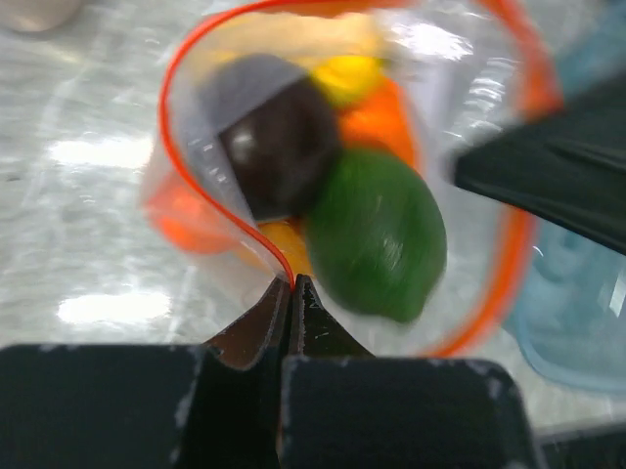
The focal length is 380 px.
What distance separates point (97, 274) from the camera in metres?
0.306

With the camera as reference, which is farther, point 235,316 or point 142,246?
point 235,316

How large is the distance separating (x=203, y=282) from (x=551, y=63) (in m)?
0.414

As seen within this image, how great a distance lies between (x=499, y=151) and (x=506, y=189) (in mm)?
14

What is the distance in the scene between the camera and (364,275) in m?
0.157

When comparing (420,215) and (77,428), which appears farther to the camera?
(420,215)

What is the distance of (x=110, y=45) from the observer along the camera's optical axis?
0.291 metres

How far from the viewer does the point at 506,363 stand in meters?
0.425

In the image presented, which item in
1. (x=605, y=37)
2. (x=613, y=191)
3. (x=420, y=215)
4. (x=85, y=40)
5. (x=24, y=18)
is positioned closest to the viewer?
(x=613, y=191)

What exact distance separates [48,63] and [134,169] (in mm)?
95

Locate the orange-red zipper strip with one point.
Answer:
[197, 187]

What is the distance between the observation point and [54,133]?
28.8 cm

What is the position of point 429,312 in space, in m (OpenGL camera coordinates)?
(0.121, -0.077, -0.391)

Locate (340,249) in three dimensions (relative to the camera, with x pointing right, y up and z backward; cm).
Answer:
(1.2, -0.5, -16.2)

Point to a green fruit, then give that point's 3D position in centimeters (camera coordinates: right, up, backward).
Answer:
(377, 234), at (2.6, 0.1, -15.5)

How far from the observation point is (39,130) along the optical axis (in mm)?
285

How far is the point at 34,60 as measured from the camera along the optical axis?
0.279 metres

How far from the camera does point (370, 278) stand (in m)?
0.156

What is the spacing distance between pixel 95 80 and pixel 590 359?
23.37 inches
